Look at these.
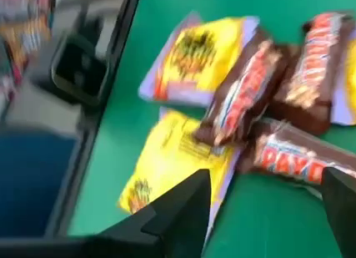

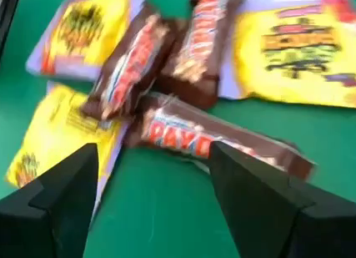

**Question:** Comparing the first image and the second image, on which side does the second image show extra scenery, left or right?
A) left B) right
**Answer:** B

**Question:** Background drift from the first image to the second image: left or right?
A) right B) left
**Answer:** B

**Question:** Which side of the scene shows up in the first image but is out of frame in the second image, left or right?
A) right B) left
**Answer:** B

